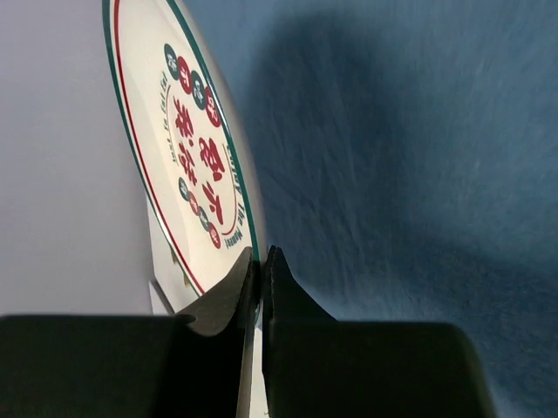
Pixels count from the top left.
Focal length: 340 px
What's the depth of point (26, 271) in this frame? In cm, please. A rough figure will do. Write numbers in words. Seventy-two centimetres
What's the depth of point (159, 239) in this frame? In cm, please. A rough figure will do. Write numbers in words. Seventy-two centimetres
What's the depth of point (154, 151) in this frame? In cm, please. A rough figure will do. Write numbers in words. Twenty-two centimetres
What's the depth of point (312, 225) in this frame? In cm, please. A rough figure will do. Write numbers in words. Twenty-six centimetres
What's the depth of point (345, 49) in this frame? In cm, please. A rough figure will do. Write numbers in words. Twenty centimetres
What's the depth of point (352, 12) in this frame? In cm, please. A rough figure will do. Write numbers in words. Nineteen centimetres
Distance of point (277, 53) from the lens? In cm, please. A rough figure will do. Write numbers in words. Twenty-five centimetres
